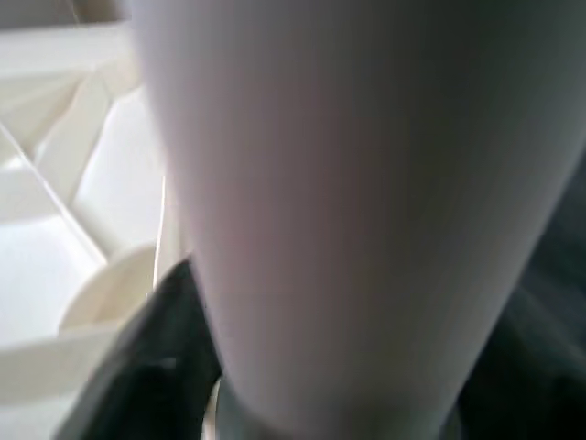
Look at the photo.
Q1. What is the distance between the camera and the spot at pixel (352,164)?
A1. 44 mm

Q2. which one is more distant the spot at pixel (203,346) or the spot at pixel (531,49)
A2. the spot at pixel (203,346)

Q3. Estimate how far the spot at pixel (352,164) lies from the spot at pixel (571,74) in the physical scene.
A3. 27 mm

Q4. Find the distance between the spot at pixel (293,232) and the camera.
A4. 49 mm

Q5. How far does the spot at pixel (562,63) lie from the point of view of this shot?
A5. 42 mm

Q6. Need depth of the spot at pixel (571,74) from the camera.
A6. 42 mm

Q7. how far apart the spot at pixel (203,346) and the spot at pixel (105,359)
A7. 16 mm

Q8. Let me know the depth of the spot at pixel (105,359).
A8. 61 mm

